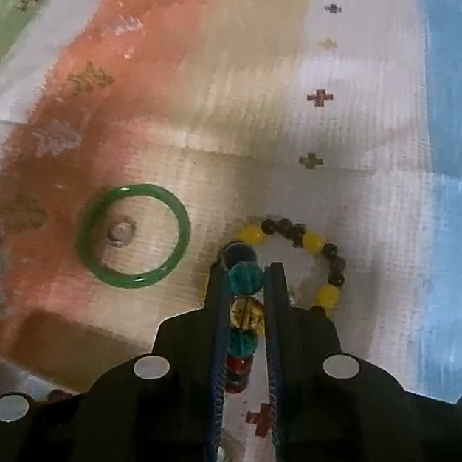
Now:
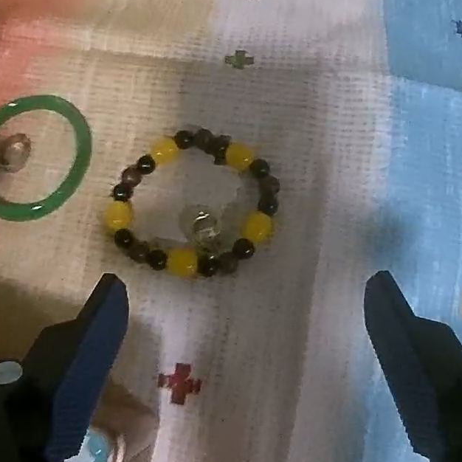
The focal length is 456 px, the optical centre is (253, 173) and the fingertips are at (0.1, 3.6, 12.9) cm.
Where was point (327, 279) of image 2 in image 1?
[381, 339]
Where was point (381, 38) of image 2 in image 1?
[425, 139]
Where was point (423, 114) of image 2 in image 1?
[460, 203]
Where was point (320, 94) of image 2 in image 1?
[376, 190]
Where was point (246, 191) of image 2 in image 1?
[319, 269]
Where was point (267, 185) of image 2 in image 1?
[336, 264]
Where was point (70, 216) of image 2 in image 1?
[172, 286]
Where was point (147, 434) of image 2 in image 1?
[237, 458]
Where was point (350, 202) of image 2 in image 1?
[400, 278]
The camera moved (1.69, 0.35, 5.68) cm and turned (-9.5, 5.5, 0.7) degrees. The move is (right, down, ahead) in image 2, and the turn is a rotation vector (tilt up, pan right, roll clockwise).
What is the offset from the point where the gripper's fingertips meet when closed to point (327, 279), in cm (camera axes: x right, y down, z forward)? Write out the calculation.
In image 1: (381, 339)
Lens distortion: too large to triangulate
Depth ≈ 20.2 cm
Right of the camera ≈ 3.4 cm
Down from the camera ≈ 4.8 cm
Offset = (right, down, depth) - fingertips = (3.4, 4.8, 20.2) - (0.1, 3.6, 12.9) = (3.3, 1.2, 7.3) cm
Between the fingers? no
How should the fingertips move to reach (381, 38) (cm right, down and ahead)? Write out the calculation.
In image 1: (425, 139)
Lens distortion: too large to triangulate
Depth ≈ 25.6 cm
Right of the camera ≈ 7.7 cm
Down from the camera ≈ -8.0 cm
Offset = (right, down, depth) - fingertips = (7.7, -8.0, 25.6) - (0.1, 3.6, 12.9) = (7.6, -11.6, 12.7) cm
Between the fingers? no
